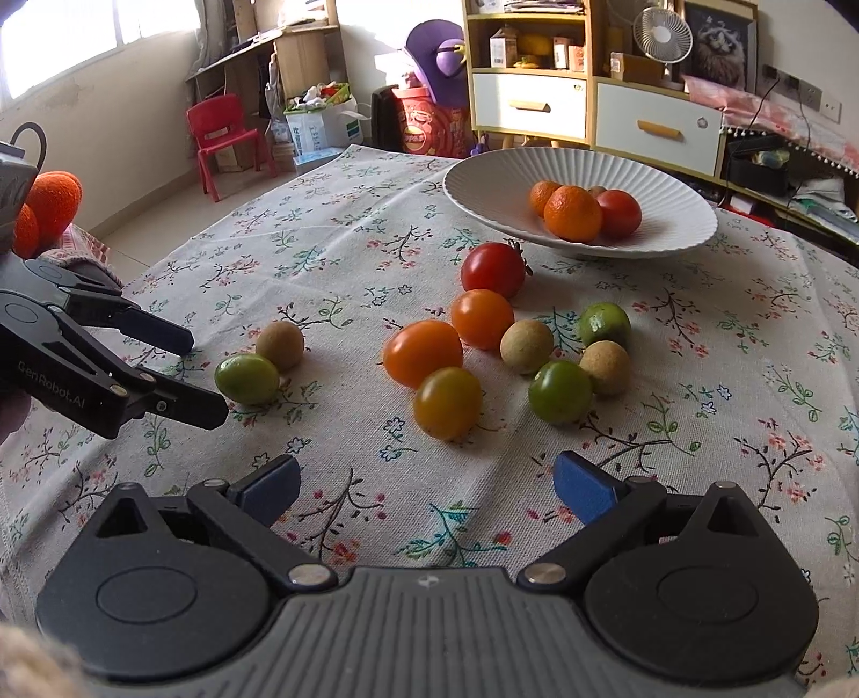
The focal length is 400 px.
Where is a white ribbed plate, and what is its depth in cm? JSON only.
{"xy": [490, 185], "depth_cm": 29.6}
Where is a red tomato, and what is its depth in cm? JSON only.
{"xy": [621, 211], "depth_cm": 23.9}
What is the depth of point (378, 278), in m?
0.262
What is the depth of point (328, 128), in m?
1.363
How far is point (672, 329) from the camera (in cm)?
19.4
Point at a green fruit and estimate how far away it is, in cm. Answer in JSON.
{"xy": [559, 393], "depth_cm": 15.3}
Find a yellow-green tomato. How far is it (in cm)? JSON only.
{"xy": [449, 398], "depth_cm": 15.7}
